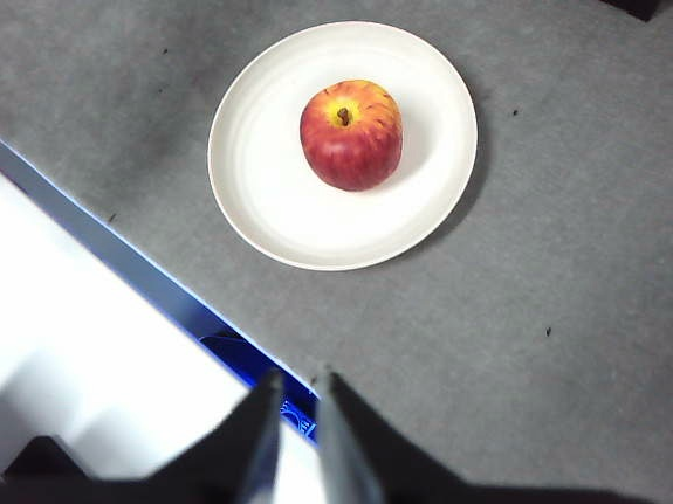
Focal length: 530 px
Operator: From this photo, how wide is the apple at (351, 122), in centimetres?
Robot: 6.9 centimetres
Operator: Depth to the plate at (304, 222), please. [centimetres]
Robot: 40.1 centimetres
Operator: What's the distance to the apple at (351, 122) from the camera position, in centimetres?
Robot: 35.0 centimetres
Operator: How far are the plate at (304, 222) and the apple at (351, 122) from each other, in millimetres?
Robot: 86 millimetres
